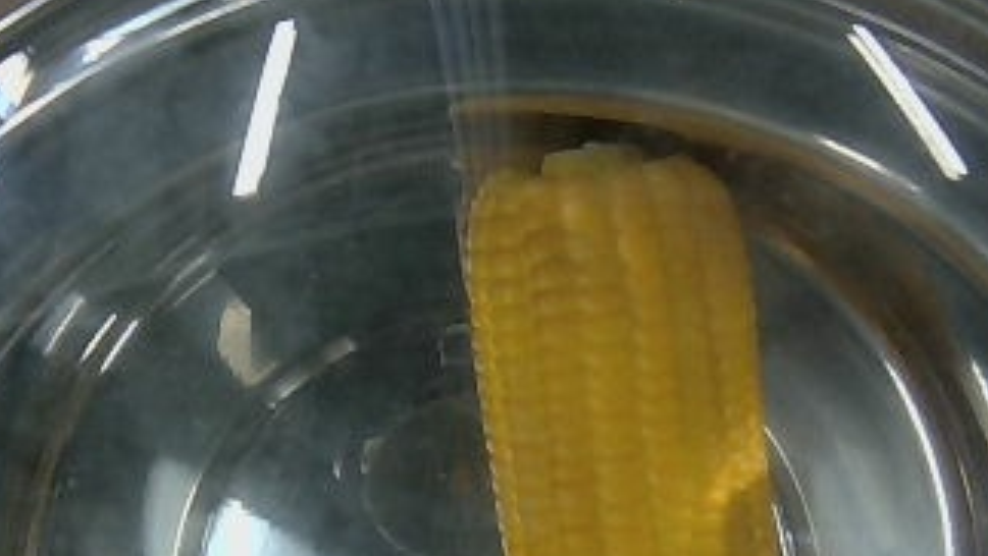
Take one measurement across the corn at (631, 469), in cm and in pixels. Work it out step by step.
Real span ~ 4.9 cm
Endpoints: (492, 484), (772, 454)
Span in the image = sqrt((772 - 492)**2 + (484 - 454)**2) = 282 px
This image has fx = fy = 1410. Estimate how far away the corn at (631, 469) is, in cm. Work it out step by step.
Distance from the camera = focal length * real span / span in the image = 1410 * 4.9 / 282 = 24.5 cm
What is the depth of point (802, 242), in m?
0.246
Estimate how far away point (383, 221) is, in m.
0.254
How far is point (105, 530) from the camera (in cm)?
28.2
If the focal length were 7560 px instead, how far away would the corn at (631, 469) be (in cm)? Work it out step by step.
Distance from the camera = focal length * real span / span in the image = 7560 * 4.9 / 282 = 131.4 cm
